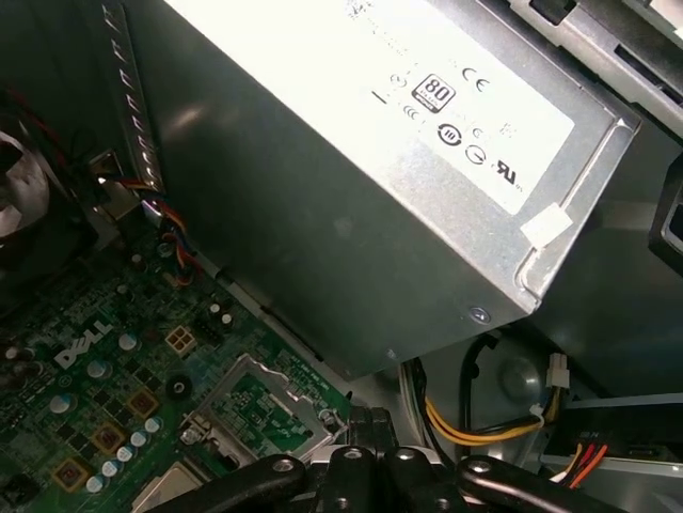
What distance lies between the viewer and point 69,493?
0.171 meters

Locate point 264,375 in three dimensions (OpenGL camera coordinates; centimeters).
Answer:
(-3.8, -5.6, -20.8)

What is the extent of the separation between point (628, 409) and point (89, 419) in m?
0.252

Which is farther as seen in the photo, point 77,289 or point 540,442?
point 540,442

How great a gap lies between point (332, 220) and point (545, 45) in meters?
0.084

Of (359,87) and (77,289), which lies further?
(77,289)

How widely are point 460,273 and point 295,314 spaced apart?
0.118 metres

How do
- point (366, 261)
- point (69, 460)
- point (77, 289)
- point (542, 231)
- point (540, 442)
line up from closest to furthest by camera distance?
point (542, 231) → point (366, 261) → point (69, 460) → point (77, 289) → point (540, 442)

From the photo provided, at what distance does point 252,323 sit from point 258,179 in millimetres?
104

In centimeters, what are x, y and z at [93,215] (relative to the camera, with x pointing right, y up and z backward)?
(-11.0, 2.1, -18.6)

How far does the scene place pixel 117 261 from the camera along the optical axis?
0.662 ft

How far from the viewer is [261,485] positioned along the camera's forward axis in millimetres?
91

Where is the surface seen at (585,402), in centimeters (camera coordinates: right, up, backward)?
(13.6, -7.8, -23.3)

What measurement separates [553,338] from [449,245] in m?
0.189

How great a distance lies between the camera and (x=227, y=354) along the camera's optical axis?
207 mm

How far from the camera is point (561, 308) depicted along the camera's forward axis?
0.224 metres

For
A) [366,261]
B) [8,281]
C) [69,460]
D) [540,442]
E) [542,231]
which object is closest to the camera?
[542,231]

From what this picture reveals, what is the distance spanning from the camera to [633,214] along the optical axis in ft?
0.531

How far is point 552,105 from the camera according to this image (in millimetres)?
119

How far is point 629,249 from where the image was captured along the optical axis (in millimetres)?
173

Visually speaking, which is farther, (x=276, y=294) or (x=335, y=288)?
(x=276, y=294)

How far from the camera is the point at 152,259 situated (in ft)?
0.699
